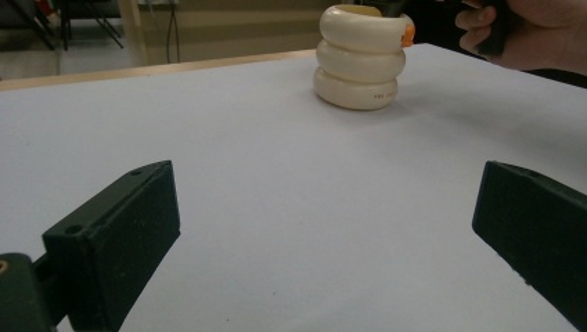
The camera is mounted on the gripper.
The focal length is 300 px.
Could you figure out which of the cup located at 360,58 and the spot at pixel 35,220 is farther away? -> the cup located at 360,58
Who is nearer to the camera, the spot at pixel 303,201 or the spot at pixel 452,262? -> the spot at pixel 452,262
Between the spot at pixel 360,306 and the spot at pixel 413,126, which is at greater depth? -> the spot at pixel 413,126
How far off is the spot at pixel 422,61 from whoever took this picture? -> about 21 inches
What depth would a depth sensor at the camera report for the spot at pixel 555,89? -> about 19 inches
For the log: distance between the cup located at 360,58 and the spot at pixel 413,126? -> about 4 inches
